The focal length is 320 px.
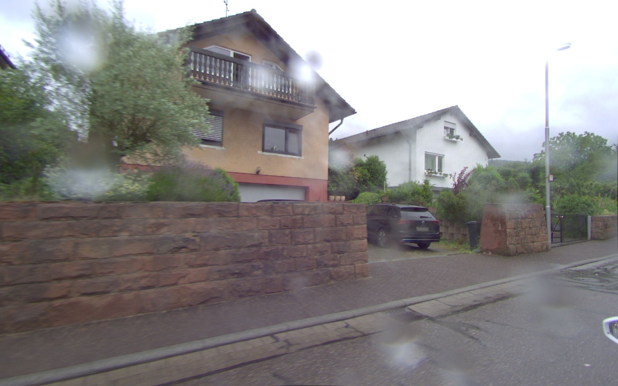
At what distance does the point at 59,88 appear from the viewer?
16.1 feet

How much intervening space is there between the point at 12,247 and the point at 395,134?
21.5 meters

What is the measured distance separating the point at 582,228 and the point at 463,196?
6.30 m

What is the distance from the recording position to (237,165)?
1302 cm

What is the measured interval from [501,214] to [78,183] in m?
9.99

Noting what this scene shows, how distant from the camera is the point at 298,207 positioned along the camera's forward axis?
5700 mm

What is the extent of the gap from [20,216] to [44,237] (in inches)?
13.2

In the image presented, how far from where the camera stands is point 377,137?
2399 cm

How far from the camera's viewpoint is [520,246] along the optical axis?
9.32 metres

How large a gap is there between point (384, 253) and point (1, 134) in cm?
867

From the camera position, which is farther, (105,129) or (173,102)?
(173,102)

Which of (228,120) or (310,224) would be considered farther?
(228,120)

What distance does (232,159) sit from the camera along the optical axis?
12.9 m

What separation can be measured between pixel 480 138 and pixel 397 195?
14275 millimetres

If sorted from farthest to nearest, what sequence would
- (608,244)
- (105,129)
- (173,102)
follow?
(608,244)
(173,102)
(105,129)

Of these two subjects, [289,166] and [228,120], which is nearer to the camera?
[228,120]

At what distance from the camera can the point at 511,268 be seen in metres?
7.21

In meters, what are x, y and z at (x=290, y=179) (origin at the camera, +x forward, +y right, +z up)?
(14.41, -0.93, 0.68)

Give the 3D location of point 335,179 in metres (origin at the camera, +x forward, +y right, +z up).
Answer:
(15.71, 1.21, 0.74)

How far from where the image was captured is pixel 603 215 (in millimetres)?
13425

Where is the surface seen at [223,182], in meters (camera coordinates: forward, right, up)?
(6.37, -1.77, 0.25)

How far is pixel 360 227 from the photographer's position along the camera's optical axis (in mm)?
6271

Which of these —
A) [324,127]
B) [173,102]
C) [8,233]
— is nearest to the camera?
[8,233]
